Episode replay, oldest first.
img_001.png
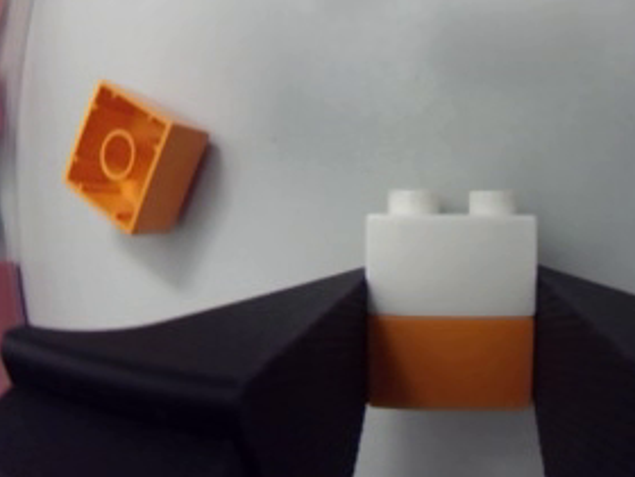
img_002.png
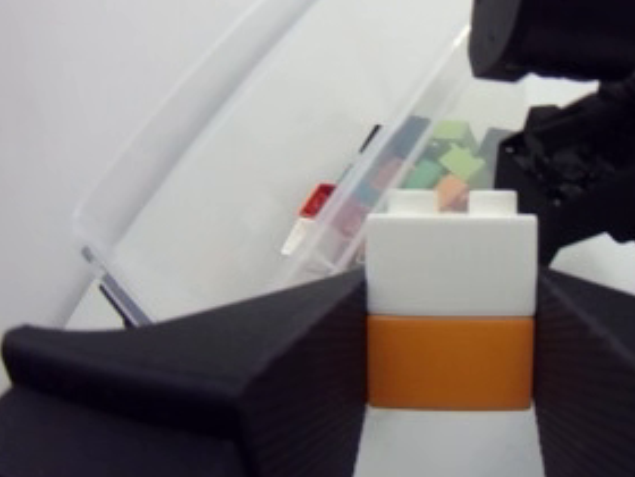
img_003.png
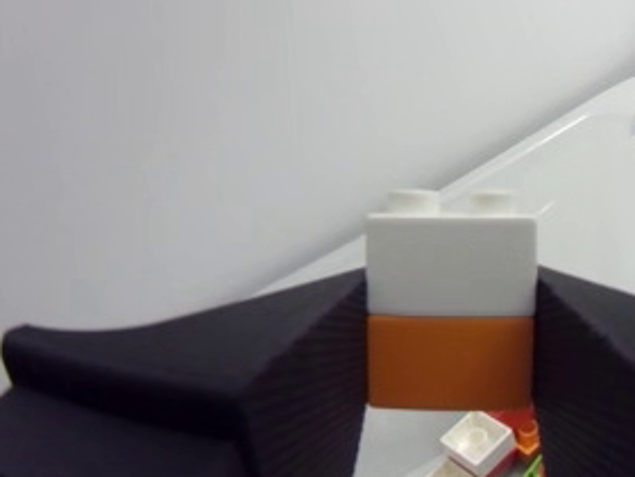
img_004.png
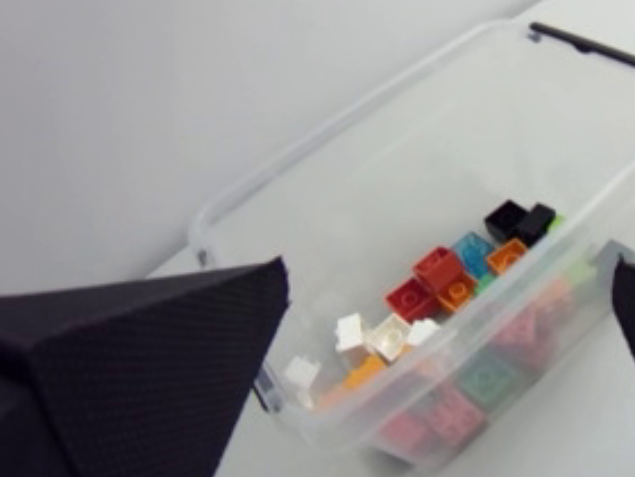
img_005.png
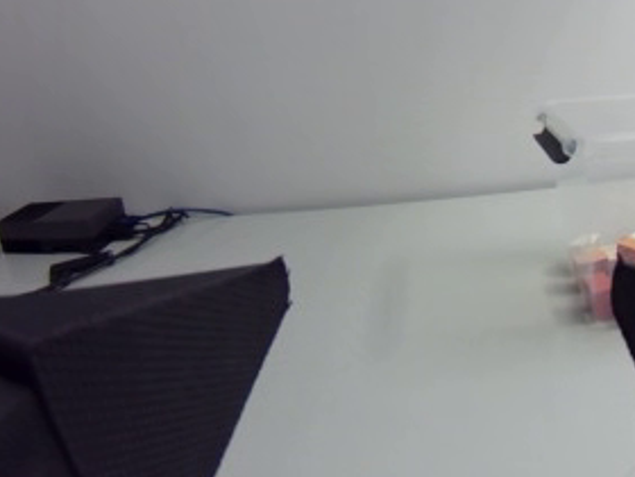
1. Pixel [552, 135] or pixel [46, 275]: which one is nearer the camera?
pixel [552, 135]
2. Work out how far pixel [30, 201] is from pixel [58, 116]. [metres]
around 0.209 meters
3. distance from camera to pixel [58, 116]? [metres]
around 0.891 meters
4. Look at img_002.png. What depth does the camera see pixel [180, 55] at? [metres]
around 0.585 meters
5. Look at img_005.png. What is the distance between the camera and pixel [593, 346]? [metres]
around 0.379 meters
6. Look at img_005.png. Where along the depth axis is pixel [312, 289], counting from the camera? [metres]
around 0.582 meters
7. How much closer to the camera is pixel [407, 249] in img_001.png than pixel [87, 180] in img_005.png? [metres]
0.833 meters
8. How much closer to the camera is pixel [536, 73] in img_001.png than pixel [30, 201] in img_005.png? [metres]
0.869 meters
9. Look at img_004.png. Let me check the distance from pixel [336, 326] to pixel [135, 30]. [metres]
around 0.353 meters
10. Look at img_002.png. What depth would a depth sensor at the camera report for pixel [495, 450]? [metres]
around 0.283 meters
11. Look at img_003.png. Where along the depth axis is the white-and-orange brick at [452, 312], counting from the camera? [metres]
around 0.093 meters
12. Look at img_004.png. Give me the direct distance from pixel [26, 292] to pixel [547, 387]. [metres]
around 0.577 meters
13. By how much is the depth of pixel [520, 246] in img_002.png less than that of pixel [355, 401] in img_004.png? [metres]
0.116 meters
